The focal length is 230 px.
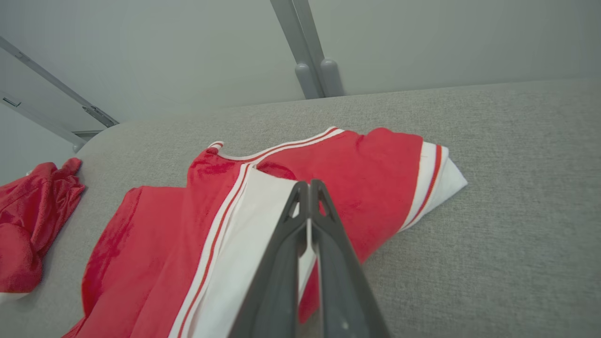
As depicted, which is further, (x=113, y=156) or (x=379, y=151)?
(x=113, y=156)

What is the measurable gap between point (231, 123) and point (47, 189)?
0.276 metres

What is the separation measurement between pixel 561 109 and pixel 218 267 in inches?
12.04

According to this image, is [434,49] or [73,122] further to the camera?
[73,122]

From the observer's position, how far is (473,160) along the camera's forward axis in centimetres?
18.3

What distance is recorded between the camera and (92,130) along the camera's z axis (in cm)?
113.2

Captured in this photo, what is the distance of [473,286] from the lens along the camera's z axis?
137 mm

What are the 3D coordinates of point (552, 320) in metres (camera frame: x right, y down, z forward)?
(0.137, 0.084, 0.117)

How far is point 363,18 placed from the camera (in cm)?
43.9

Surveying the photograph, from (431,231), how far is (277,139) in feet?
0.588

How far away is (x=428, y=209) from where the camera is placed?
0.161 m

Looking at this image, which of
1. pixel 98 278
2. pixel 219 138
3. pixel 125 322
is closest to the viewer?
pixel 125 322

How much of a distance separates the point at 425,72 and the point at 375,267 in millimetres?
487

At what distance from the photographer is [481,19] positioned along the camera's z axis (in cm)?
38.4

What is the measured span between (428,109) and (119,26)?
30.36 inches

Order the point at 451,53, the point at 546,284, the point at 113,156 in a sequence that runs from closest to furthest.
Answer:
the point at 546,284, the point at 113,156, the point at 451,53

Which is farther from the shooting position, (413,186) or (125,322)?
(125,322)

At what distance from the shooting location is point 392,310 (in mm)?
144

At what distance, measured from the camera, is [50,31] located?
65.3cm

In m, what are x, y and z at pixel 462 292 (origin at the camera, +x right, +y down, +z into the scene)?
(0.098, 0.076, 0.138)

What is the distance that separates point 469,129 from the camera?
0.202 meters

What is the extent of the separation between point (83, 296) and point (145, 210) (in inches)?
3.79

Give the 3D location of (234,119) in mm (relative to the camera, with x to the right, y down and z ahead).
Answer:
(-94, -68, 331)
